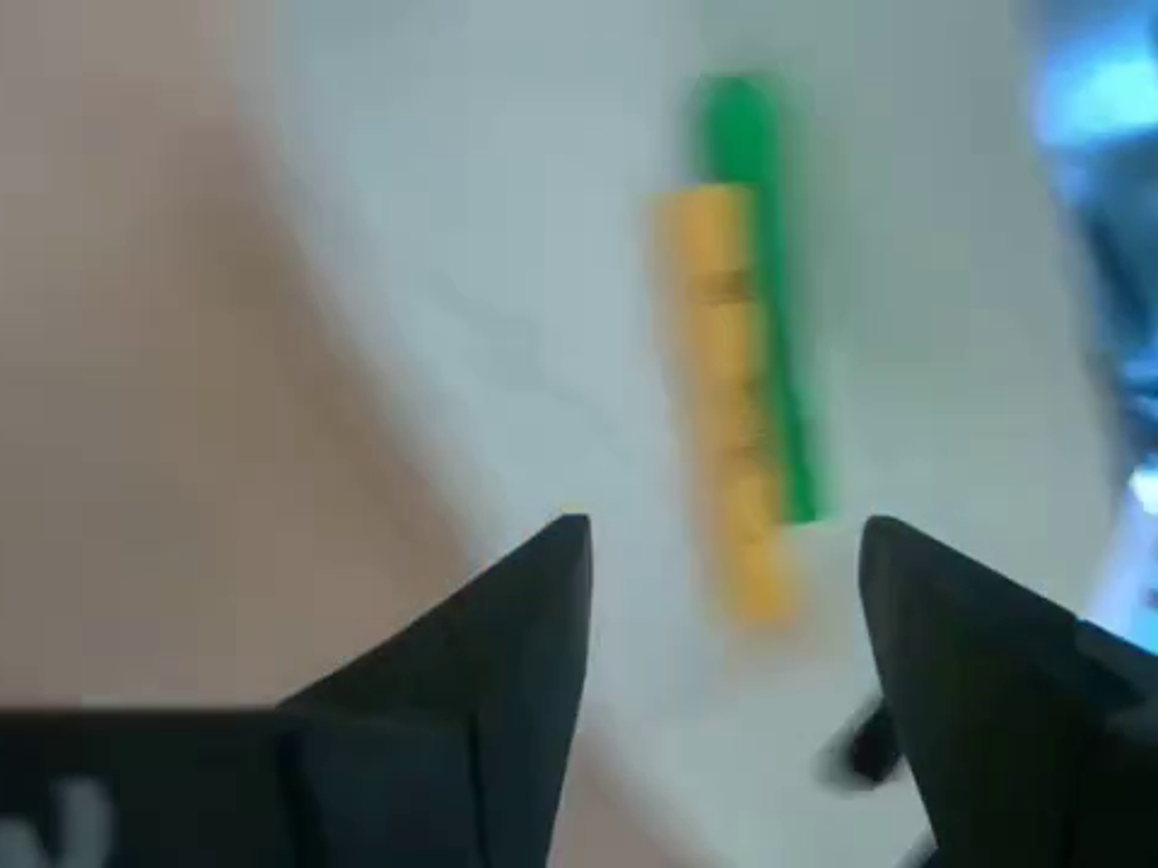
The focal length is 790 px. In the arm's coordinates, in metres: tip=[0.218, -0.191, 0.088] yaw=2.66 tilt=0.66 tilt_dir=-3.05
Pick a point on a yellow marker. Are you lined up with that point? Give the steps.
Yellow marker: pixel (717, 305)
Where the gripper would land if lowered vertically: (492, 504)
Gap right in the picture ≈ 0.060 m
Gap up in the picture ≈ 0.052 m
Picture right, in the arm's axes = (cos(yaw), sin(yaw)) = (cos(2.66), sin(2.66)) = (-0.886, 0.463)
Picture up, in the arm's axes = (-sin(yaw), cos(yaw)) = (-0.463, -0.886)
Move = gap right × picture right + gap up × picture up = 0.060 × (-0.886, 0.463) + 0.052 × (-0.463, -0.886) = (-0.077, -0.018) m
Target = tip + move = (0.218, -0.191) + (-0.077, -0.018) = (0.141, -0.209) m
Length of the move = √((-0.077)² + (-0.018)²) = 0.079 m
Lined up (within 0.02 m)? 0.079 ≥ 0.02, so no
